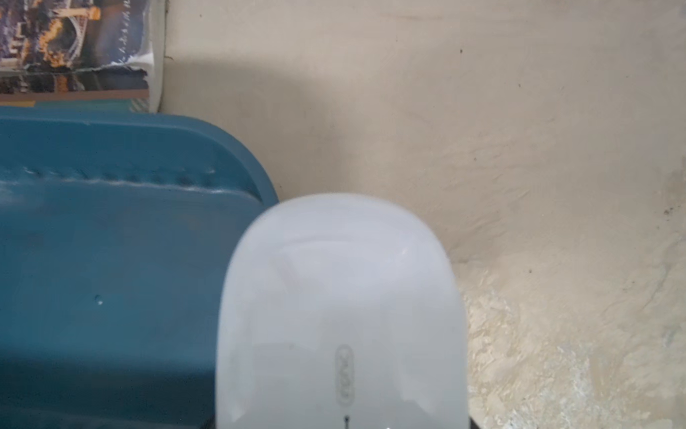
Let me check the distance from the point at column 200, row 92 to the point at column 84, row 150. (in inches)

2.9

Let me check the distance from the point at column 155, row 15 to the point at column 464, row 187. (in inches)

8.3

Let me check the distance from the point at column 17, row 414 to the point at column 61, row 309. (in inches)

2.4

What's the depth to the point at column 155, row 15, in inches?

8.4

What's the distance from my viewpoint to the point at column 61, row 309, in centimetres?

19.8

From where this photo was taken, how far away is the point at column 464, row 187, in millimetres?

200

